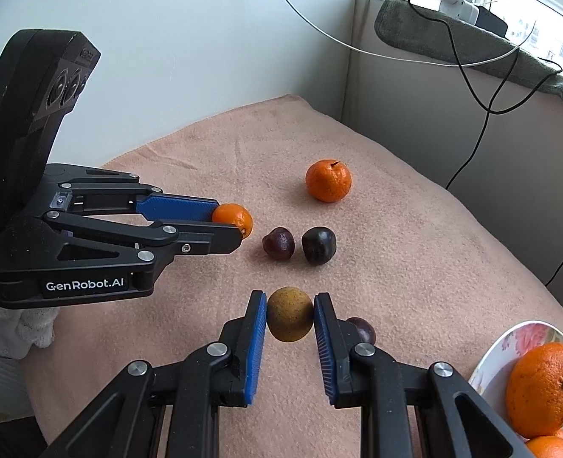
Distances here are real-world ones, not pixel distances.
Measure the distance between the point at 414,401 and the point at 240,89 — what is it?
1.238 ft

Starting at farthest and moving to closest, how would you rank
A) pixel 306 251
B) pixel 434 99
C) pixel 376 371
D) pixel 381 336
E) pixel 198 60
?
pixel 434 99, pixel 198 60, pixel 306 251, pixel 381 336, pixel 376 371

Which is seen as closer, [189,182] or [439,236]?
[439,236]

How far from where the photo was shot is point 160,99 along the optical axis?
0.863 ft

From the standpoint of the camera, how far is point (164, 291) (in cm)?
17.6

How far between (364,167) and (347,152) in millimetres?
30

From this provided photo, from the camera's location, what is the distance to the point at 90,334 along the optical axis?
0.148 m

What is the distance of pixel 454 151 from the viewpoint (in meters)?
0.324

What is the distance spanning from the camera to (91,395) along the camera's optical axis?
0.385 feet

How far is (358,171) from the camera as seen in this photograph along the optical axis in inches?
10.39

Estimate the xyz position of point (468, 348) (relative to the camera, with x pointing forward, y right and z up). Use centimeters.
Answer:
(14.3, 13.9, -8.9)

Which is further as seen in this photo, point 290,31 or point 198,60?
point 290,31

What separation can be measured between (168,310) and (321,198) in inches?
6.14

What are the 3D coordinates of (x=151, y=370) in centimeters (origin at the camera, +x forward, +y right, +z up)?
(6.6, -4.1, -4.4)

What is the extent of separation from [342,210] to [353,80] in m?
0.337

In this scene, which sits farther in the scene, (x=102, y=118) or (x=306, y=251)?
(x=102, y=118)

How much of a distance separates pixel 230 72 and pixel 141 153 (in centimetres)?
15.5

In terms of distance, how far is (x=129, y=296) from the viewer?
90 millimetres

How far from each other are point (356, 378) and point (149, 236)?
0.101 meters

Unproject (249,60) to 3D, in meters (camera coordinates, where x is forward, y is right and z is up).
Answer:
(0.301, -0.045, 0.230)

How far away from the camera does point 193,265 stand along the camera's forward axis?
0.632 feet

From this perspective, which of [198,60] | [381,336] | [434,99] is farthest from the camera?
[434,99]

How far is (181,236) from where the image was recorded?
4.99 inches
